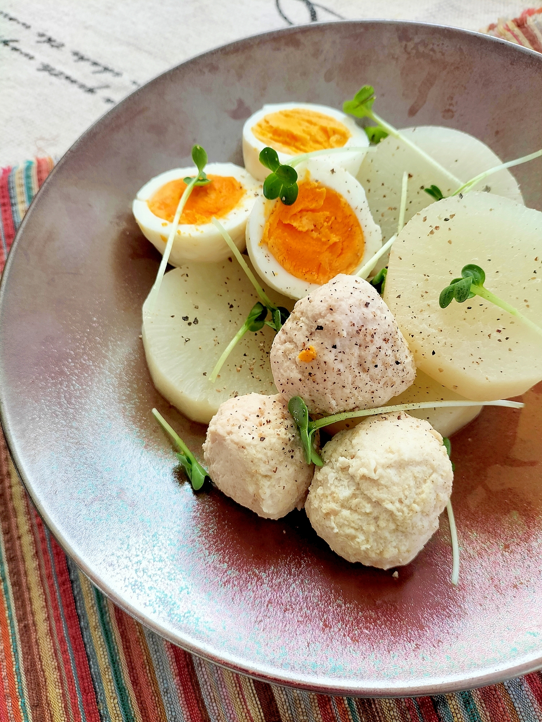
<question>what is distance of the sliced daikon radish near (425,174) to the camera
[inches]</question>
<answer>10.9 in.</answer>
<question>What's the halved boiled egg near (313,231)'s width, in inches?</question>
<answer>1.6 in.</answer>
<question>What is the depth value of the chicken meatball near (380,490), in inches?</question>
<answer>8.4 in.</answer>
